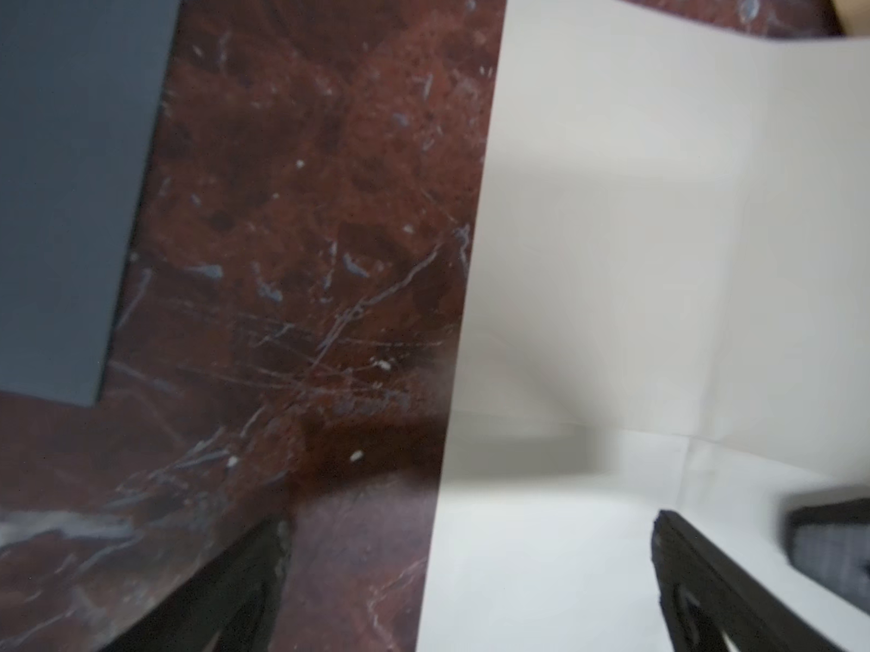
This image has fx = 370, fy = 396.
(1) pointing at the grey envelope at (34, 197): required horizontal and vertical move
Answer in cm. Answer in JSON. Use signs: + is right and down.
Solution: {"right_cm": -8.9, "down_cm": -7.6}
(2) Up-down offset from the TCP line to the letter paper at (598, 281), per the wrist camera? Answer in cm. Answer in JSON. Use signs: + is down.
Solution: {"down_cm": -5.0}
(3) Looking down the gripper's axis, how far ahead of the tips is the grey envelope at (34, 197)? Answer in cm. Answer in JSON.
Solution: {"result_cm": 1.5}
